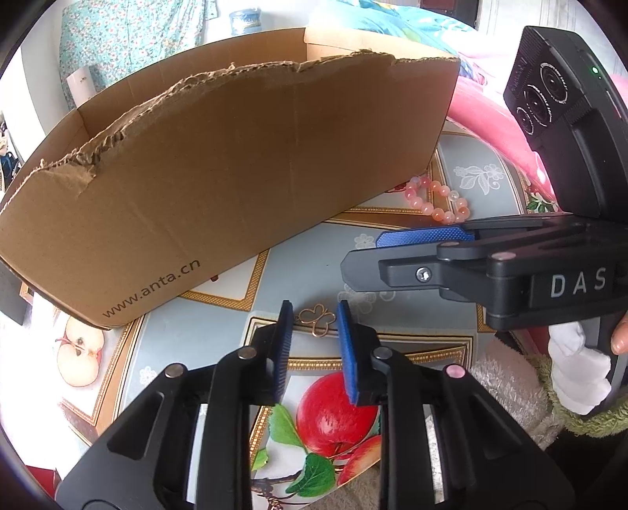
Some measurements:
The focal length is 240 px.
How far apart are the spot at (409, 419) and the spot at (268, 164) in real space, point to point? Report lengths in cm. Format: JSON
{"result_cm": 11.0}
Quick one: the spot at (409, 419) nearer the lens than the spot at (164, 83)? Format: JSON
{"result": true}
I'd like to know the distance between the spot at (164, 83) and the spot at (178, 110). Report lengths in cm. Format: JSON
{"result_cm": 21.9}
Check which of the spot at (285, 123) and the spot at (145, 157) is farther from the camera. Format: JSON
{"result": "spot at (285, 123)"}
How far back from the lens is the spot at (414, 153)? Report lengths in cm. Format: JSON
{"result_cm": 16.5}
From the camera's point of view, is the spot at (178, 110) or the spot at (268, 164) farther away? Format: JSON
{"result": "spot at (268, 164)"}
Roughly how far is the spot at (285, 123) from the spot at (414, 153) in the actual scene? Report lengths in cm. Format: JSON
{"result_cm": 11.8}
